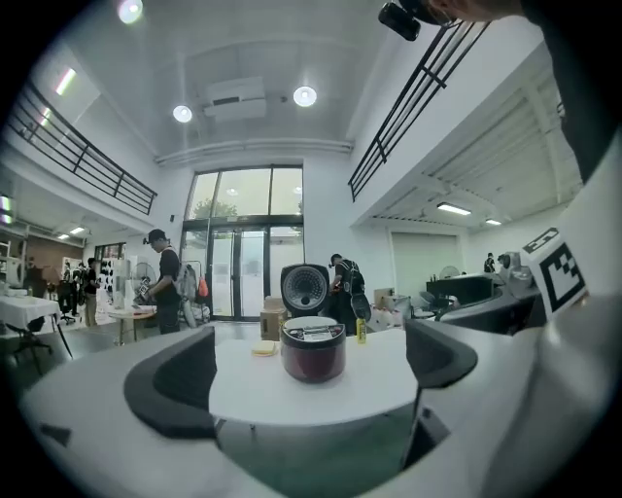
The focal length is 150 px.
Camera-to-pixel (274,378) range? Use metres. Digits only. 0.45
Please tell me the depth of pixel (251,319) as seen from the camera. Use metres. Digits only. 3.36
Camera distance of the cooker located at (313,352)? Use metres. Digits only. 0.40
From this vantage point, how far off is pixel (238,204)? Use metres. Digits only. 3.82
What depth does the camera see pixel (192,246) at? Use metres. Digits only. 3.46
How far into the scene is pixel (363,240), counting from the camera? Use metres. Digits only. 3.75
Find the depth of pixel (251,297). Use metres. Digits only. 3.48
